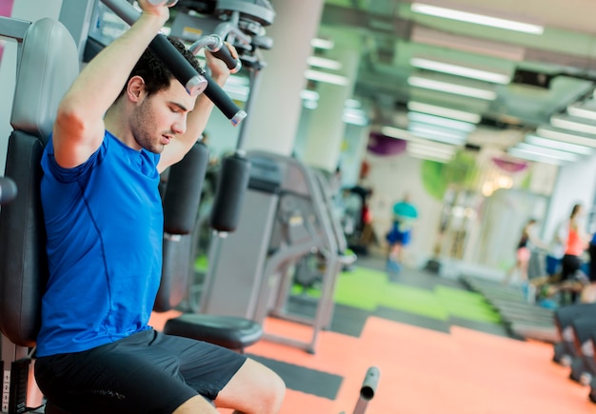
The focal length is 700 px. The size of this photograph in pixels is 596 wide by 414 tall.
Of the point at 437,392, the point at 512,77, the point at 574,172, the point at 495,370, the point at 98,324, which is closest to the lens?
the point at 98,324

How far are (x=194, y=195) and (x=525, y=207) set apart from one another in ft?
53.7

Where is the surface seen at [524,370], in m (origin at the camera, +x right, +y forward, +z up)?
(1.93, 5.92, -1.39)

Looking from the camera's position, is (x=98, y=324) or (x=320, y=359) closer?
(x=98, y=324)

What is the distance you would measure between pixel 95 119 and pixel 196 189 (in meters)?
0.80

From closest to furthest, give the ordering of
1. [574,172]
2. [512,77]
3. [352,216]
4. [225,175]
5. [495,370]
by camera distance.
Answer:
1. [225,175]
2. [495,370]
3. [512,77]
4. [352,216]
5. [574,172]

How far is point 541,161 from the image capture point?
1780cm

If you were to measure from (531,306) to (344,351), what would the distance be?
17.7 feet

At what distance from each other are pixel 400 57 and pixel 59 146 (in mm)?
11244

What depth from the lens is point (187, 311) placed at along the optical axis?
512 cm

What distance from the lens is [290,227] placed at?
16.1 feet

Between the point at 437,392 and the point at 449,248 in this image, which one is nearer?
the point at 437,392

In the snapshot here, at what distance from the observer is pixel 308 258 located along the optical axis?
7.39 m

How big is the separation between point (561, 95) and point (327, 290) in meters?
9.07

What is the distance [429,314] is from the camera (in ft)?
26.9

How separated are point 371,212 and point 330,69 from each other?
26.0 feet

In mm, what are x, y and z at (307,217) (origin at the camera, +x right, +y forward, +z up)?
(70, 4848, -73)

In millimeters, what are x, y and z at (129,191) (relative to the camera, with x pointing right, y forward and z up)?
(-375, 1552, 34)

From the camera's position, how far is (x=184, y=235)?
2.15 meters

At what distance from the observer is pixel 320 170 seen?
24.7 feet

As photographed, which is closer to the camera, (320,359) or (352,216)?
(320,359)

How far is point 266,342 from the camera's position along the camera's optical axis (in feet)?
15.9

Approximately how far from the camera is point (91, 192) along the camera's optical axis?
149cm
